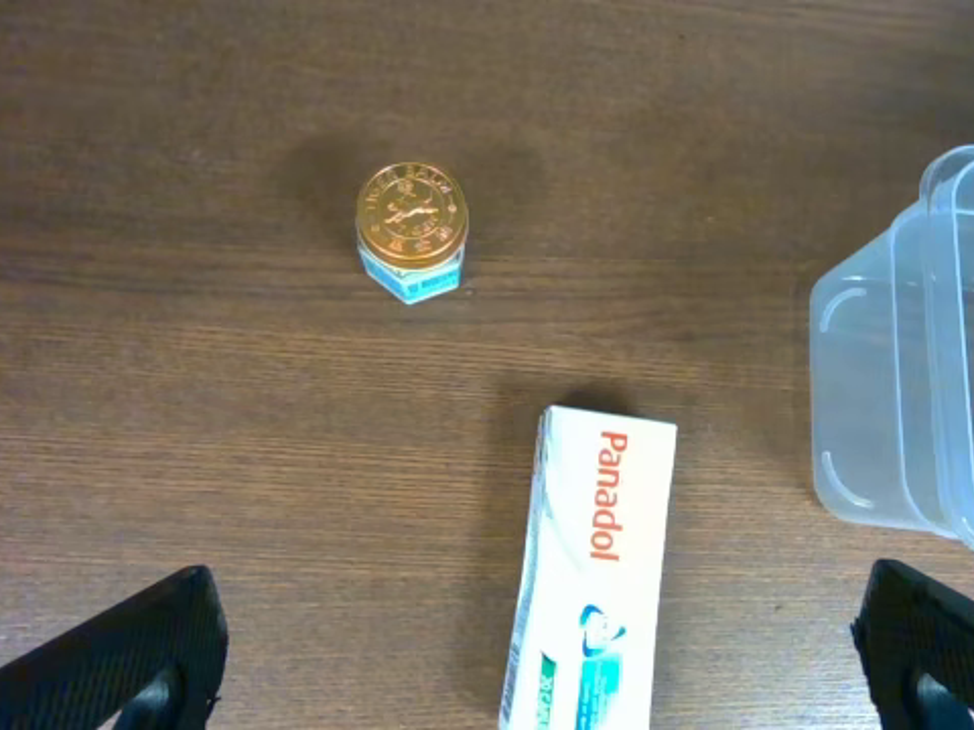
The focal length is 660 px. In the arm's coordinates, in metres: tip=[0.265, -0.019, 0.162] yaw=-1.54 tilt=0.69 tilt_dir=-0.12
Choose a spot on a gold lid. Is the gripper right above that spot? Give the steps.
Gold lid: pixel (412, 213)
Spot straight below the gripper: (490, 548)
Gap right in the image ≈ -0.033 m
Gap up in the image ≈ 0.117 m
Image right, in the arm's axes = (cos(yaw), sin(yaw)) = (cos(-1.54), sin(-1.54)) = (0.031, -1.000)
Image up, in the arm's axes = (-sin(yaw), cos(yaw)) = (1.000, 0.031)
Move = gap right × image right + gap up × image up = -0.033 × (0.031, -1.000) + 0.117 × (1.000, 0.031) = (0.116, 0.037) m
Goal = tip + move = (0.265, -0.019) + (0.116, 0.037) = (0.381, 0.018) m
Length of the move = √(0.116² + 0.037²) = 0.122 m
Lined up (within 0.02 m)? 0.122 ≥ 0.02, so no
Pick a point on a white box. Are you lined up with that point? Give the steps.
White box: pixel (579, 672)
Spot straight below the gripper: (490, 548)
Gap right in the image ≈ 0.031 m
Gap up in the image ≈ -0.041 m
Image right, in the arm's axes = (cos(yaw), sin(yaw)) = (cos(-1.54), sin(-1.54)) = (0.031, -1.000)
Image up, in the arm's axes = (-sin(yaw), cos(yaw)) = (1.000, 0.031)
Move = gap right × image right + gap up × image up = 0.031 × (0.031, -1.000) + (-0.041) × (1.000, 0.031) = (-0.040, -0.032) m
Goal = tip + move = (0.265, -0.019) + (-0.040, -0.032) = (0.225, -0.051) m
Length of the move = √((-0.040)² + (-0.032)²) = 0.051 m
Lined up (within 0.02 m)? 0.051 ≥ 0.02, so no
